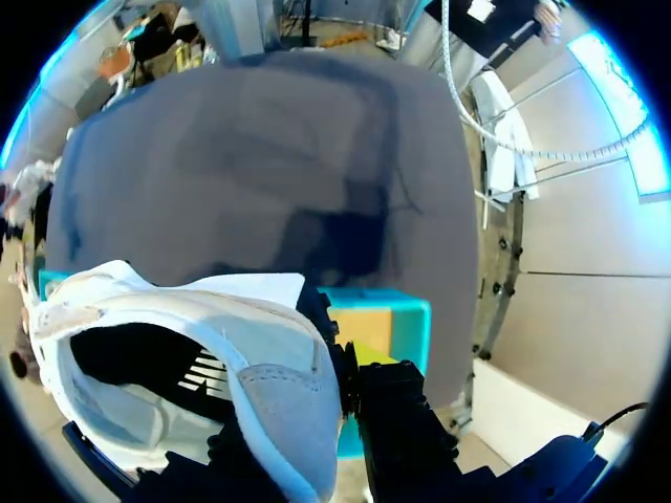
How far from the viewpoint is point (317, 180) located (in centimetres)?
42.4

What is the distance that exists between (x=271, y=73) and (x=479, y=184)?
151.6 centimetres

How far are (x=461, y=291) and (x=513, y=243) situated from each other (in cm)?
143.3

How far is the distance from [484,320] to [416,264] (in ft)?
4.334

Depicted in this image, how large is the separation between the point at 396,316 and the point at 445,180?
33.2cm

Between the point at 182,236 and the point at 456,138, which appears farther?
the point at 456,138

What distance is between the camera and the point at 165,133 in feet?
1.263

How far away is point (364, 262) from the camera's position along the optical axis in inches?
16.94

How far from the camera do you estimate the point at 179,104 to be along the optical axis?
1.270 feet

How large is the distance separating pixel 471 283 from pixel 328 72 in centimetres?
64.2

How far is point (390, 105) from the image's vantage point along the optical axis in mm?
446

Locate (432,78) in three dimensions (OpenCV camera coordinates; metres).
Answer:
(0.304, -0.550, 0.464)

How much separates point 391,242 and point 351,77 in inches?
17.53

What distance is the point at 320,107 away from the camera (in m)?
0.427

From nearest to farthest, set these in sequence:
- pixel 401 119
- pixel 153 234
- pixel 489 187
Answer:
pixel 153 234, pixel 401 119, pixel 489 187

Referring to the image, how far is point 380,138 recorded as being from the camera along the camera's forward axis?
440mm

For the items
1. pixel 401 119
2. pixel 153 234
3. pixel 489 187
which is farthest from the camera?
pixel 489 187

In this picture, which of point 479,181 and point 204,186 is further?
point 479,181

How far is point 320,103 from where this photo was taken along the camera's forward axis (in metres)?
0.427

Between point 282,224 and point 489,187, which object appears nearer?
point 282,224

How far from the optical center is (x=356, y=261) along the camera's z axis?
0.429 metres

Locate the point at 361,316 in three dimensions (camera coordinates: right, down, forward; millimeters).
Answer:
(54, 118, 422)

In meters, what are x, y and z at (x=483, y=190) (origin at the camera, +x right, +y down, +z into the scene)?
(1.103, -0.489, 1.305)
